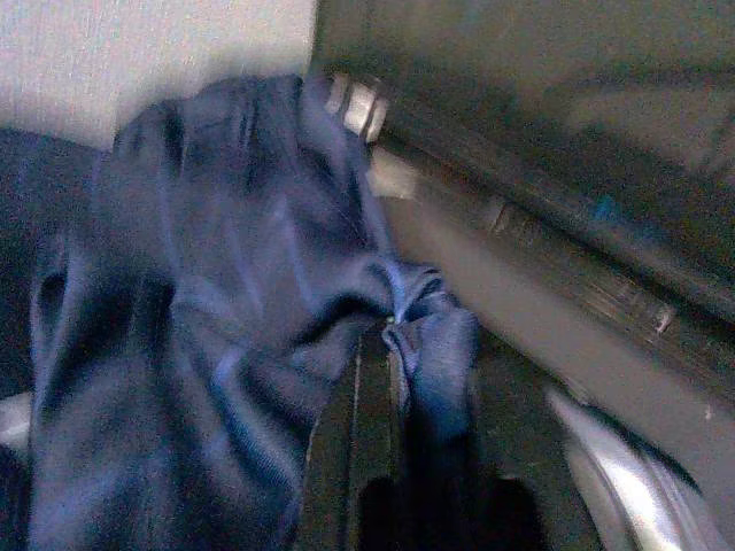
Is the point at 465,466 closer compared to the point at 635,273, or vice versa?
the point at 465,466

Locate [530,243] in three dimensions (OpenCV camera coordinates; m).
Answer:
(0.089, -0.014, 0.254)

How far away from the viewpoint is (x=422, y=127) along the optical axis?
0.918 ft

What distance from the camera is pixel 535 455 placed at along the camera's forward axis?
66 millimetres

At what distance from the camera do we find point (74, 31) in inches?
14.05

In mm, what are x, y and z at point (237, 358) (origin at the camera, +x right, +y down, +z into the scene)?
(-31, 21, 109)

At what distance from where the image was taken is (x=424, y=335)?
0.087 metres

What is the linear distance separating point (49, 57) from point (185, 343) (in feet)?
1.181

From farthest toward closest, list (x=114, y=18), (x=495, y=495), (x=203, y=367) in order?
(x=114, y=18)
(x=203, y=367)
(x=495, y=495)

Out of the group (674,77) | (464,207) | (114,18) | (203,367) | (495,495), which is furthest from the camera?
(114,18)

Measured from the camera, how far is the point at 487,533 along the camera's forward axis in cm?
6.4

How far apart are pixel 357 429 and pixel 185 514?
0.040 m

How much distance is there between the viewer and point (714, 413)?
22.3cm

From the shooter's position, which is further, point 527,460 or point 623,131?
point 623,131

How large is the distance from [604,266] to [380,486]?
0.211m

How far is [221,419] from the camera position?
9.9 centimetres

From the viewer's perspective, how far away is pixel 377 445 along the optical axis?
0.224ft

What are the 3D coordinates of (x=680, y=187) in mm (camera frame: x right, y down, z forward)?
(146, -39, 216)

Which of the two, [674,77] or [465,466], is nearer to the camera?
[465,466]

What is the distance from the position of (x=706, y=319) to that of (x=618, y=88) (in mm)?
114

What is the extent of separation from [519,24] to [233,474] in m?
0.237

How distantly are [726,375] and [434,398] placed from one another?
0.206 meters

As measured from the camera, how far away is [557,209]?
24.2 cm
